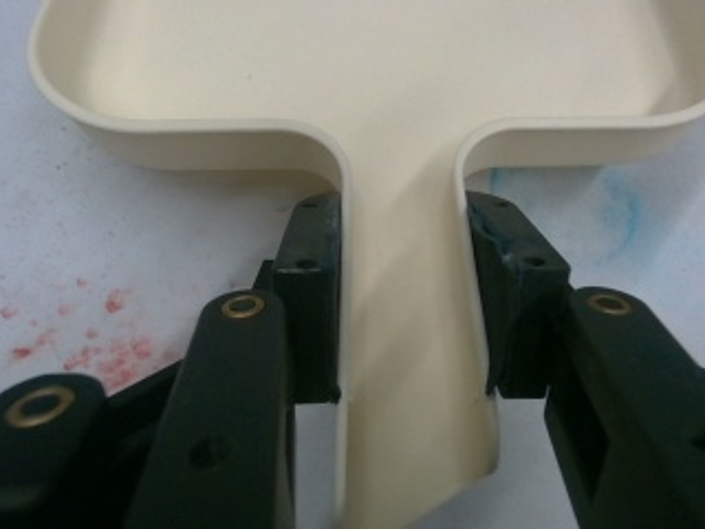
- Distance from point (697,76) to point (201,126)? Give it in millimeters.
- Roughly 120mm.
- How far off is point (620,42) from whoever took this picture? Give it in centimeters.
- I'd estimate 13.4cm.
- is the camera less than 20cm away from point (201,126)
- Yes.
